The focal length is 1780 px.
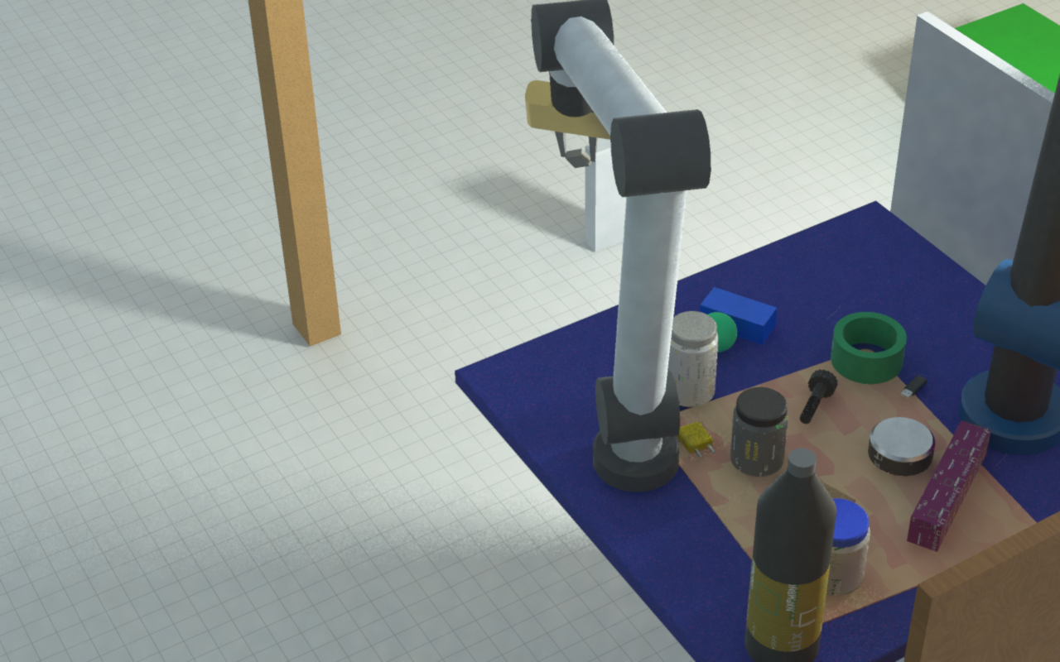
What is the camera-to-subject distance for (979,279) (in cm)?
272.8

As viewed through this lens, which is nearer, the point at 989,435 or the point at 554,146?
the point at 989,435

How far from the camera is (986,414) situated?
238.1cm

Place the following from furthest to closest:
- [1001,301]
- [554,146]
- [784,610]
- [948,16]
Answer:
[948,16], [554,146], [1001,301], [784,610]

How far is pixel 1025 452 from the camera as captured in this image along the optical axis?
2361 millimetres

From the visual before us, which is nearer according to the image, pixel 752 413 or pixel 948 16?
pixel 752 413

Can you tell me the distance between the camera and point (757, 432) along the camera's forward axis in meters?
2.287

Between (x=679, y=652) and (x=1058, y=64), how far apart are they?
187.5 cm

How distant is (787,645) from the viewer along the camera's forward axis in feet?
6.768

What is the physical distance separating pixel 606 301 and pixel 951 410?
1546 mm

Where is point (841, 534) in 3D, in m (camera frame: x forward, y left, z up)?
(2.125, -0.372, -0.243)

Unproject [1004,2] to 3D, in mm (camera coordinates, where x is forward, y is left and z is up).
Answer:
(4872, -1296, 897)

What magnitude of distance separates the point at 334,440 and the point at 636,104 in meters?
1.753

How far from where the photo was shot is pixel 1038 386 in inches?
91.65

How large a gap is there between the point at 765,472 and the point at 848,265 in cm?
48.7

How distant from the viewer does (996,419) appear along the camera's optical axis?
93.43 inches

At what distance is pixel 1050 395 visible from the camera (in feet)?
7.763
